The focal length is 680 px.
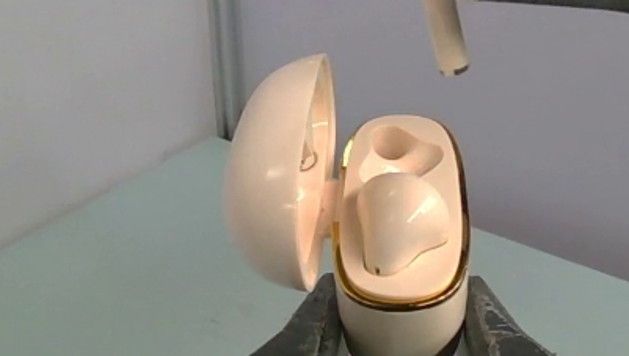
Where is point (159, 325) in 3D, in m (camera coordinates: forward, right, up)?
(0.648, -0.141, -0.137)

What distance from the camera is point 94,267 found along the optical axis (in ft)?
2.37

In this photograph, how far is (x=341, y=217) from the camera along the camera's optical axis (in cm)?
11.3

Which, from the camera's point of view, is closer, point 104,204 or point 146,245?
point 146,245

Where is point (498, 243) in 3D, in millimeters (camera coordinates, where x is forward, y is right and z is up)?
(752, 212, -76)

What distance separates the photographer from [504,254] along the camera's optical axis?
0.73 meters

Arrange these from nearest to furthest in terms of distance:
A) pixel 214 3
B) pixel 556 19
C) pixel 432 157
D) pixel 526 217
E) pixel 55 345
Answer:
pixel 432 157
pixel 55 345
pixel 556 19
pixel 526 217
pixel 214 3

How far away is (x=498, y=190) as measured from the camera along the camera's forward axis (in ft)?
2.62

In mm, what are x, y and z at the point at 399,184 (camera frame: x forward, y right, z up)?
(108, 14, -1)

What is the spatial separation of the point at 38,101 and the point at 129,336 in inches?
10.75

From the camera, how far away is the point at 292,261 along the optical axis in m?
0.10

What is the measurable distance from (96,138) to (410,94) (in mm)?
366

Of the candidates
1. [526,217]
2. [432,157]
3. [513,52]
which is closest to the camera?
[432,157]

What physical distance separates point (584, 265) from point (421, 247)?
743 millimetres

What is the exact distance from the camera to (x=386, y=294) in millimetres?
103

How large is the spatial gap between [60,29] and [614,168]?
602 millimetres

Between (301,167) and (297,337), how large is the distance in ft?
0.09

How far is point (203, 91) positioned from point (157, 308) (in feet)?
1.20

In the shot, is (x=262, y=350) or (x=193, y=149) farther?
(x=193, y=149)

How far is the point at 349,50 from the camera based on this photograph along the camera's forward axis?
0.84 m

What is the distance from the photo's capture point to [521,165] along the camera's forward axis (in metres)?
0.77

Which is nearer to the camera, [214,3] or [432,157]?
[432,157]

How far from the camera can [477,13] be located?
2.369ft
